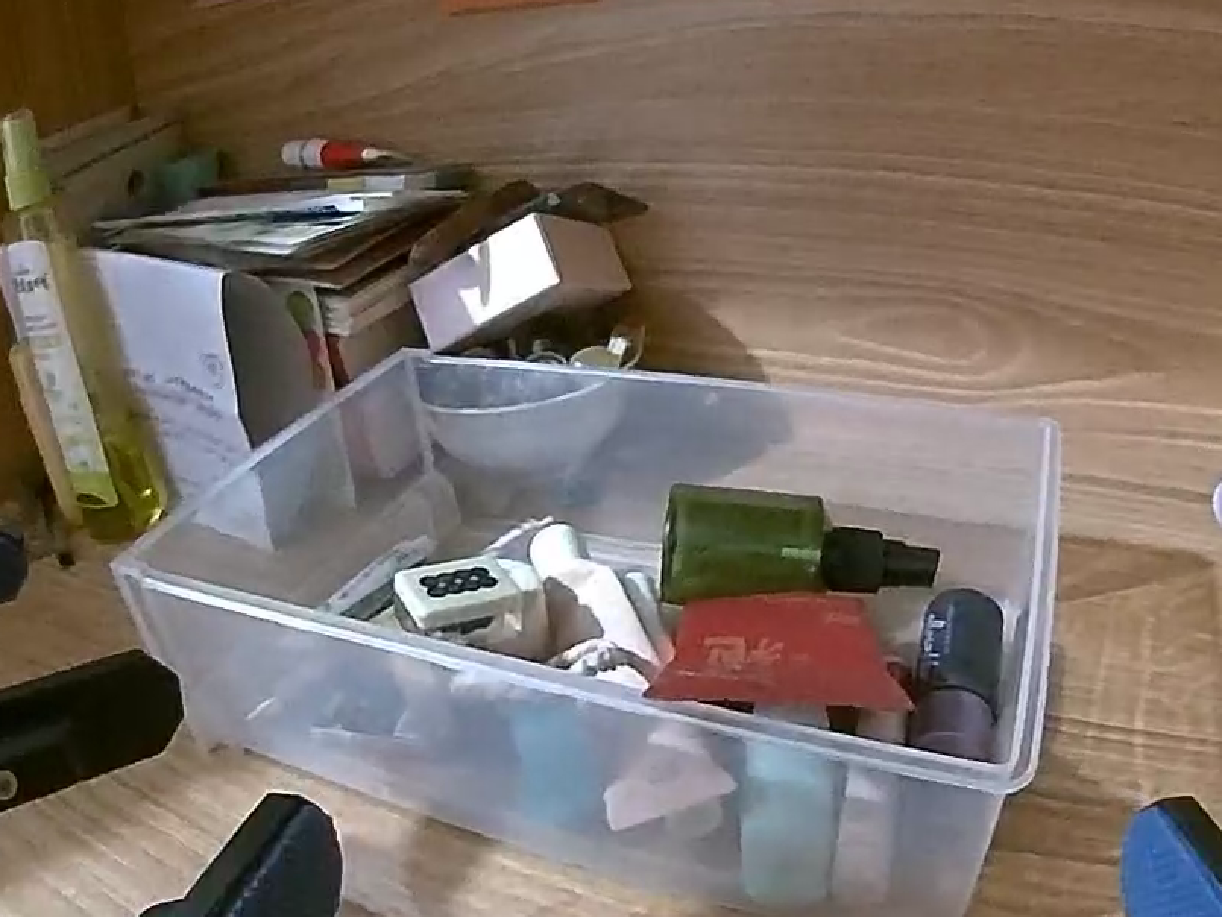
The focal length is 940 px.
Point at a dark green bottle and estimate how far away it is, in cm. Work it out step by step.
Position in the image: (729, 542)
Endpoints: (662, 544), (910, 544)
Span in pixels = 910 - 662 = 248 px
Real span: about 8.4 cm
Depth = focal length * real span / span in pixels = 940 * 8.4 / 248 = 31.8 cm
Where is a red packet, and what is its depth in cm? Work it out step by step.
Position in the image: (755, 644)
Endpoints: (674, 643), (884, 654)
Span in pixels = sqrt((884 - 674)^2 + (654 - 643)^2) = 210 px
Real span: about 5.7 cm
Depth = focal length * real span / span in pixels = 940 * 5.7 / 210 = 25.5 cm
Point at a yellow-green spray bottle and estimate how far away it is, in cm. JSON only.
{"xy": [55, 308], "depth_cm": 33.5}
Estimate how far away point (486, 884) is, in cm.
23.9
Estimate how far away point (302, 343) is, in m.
0.377
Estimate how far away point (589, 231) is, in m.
0.403
